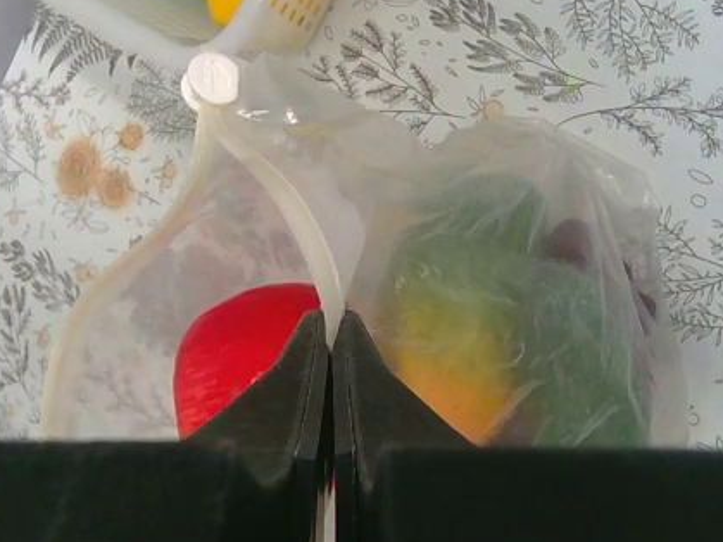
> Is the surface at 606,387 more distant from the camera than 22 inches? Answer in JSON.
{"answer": false}
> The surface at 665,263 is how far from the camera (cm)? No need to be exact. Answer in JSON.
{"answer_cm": 32}
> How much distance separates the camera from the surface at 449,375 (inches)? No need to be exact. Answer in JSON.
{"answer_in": 10}
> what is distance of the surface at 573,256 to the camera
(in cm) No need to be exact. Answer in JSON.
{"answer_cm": 29}
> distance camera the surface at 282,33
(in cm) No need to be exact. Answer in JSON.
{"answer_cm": 36}
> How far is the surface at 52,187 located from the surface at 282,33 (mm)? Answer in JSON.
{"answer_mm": 249}
